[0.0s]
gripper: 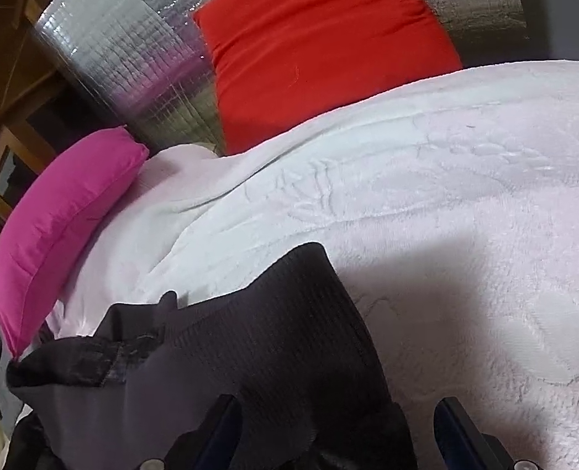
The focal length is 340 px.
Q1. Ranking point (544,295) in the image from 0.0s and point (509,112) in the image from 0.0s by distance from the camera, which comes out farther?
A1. Point (509,112) in the image from 0.0s

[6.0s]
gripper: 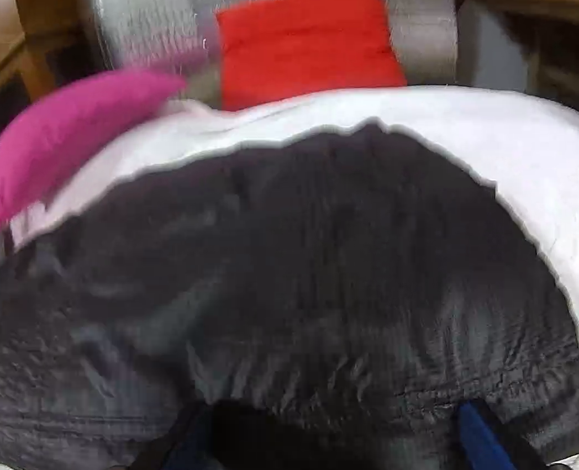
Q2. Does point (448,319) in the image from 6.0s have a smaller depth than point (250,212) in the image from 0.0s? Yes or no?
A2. Yes

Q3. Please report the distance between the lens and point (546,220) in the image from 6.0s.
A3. About 201 mm

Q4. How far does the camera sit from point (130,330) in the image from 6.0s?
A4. About 143 mm

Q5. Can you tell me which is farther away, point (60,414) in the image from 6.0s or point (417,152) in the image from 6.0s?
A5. Point (417,152) in the image from 6.0s

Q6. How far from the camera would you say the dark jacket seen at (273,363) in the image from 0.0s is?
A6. About 128 mm

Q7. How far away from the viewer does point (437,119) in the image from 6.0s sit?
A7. About 392 mm

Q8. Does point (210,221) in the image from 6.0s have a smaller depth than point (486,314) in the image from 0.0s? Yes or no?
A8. No

